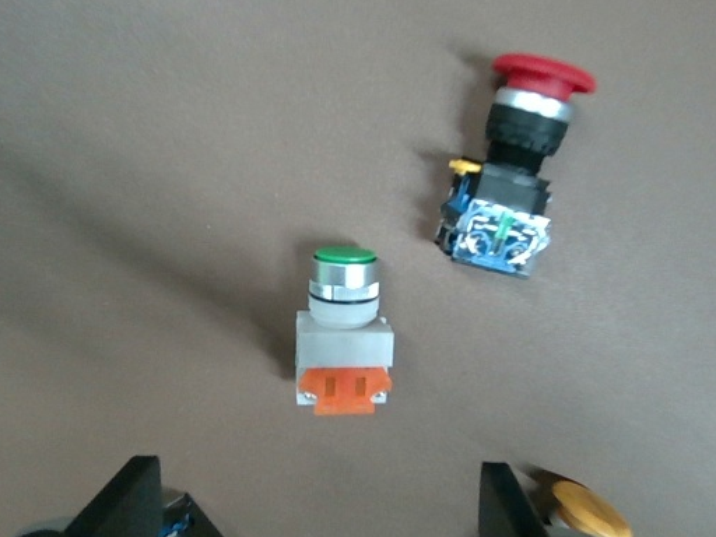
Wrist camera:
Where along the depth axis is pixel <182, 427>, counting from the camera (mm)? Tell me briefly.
231 millimeters, roughly.
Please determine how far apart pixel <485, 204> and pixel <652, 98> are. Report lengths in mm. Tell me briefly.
Looks like 94 millimeters.
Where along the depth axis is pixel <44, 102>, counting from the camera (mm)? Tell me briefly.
The camera is 196 millimeters from pixel <44, 102>.
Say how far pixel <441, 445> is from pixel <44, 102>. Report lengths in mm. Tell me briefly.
That's roughly 215 millimeters.
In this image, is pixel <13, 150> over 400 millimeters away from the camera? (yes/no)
no
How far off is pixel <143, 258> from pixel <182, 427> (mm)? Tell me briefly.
Somewhere around 75 millimeters.
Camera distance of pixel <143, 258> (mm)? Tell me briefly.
Pixel <143, 258> sits about 213 millimeters away.
